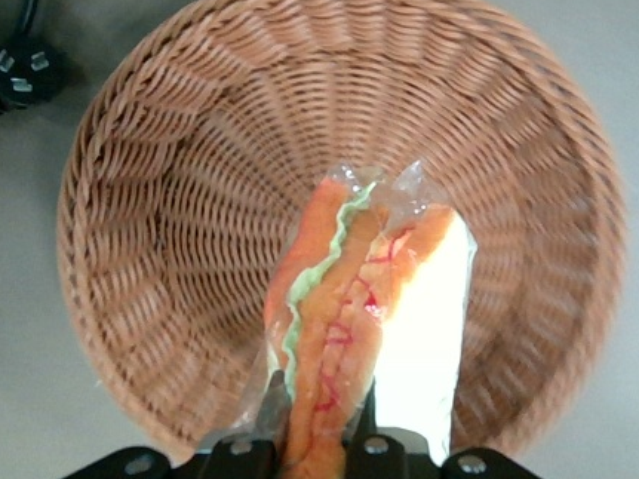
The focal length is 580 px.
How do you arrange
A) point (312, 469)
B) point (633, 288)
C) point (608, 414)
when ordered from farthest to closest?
1. point (608, 414)
2. point (633, 288)
3. point (312, 469)

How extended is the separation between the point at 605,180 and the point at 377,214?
146 millimetres

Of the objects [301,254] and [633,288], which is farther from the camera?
[633,288]

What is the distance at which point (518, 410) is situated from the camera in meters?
0.318

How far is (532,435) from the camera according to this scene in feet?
1.026

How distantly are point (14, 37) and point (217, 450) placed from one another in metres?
0.279

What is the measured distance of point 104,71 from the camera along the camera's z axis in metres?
0.335

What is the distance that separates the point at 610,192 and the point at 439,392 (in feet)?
0.541

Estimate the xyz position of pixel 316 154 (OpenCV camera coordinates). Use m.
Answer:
(-0.001, -0.048, 0.323)

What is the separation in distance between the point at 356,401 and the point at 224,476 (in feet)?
0.128

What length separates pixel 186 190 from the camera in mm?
335

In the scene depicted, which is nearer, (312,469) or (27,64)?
(312,469)

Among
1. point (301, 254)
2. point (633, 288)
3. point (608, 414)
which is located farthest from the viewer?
point (608, 414)

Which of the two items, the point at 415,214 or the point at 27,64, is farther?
the point at 27,64

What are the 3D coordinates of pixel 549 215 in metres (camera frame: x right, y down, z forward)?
(0.127, -0.013, 0.309)

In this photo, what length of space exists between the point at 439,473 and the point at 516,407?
0.229 meters

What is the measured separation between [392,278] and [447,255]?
0.079 ft

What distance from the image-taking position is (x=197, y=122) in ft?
1.071

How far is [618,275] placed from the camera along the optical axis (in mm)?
285

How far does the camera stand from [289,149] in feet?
1.062

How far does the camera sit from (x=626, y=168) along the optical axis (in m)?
0.327

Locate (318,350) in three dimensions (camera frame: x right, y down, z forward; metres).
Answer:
(0.000, 0.028, 0.149)

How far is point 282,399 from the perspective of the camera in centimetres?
14.1
